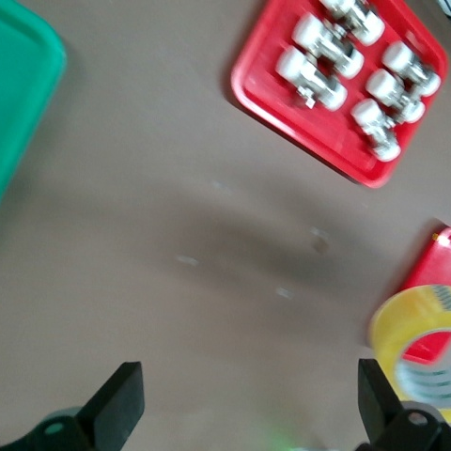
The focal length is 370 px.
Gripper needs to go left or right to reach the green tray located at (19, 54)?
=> left
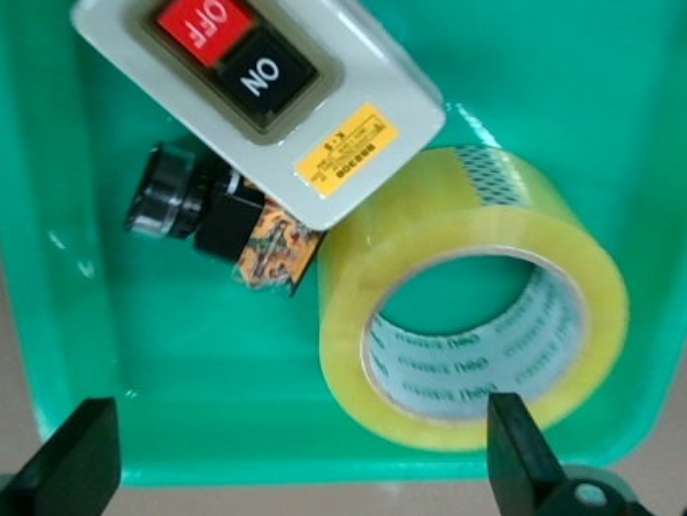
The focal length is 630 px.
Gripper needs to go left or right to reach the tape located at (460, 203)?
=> right
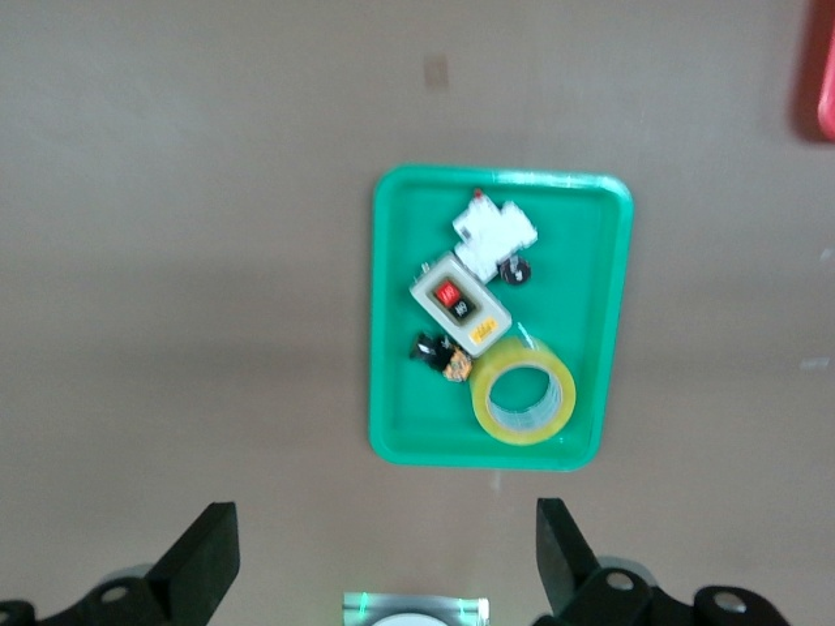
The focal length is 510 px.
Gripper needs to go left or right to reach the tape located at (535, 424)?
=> right
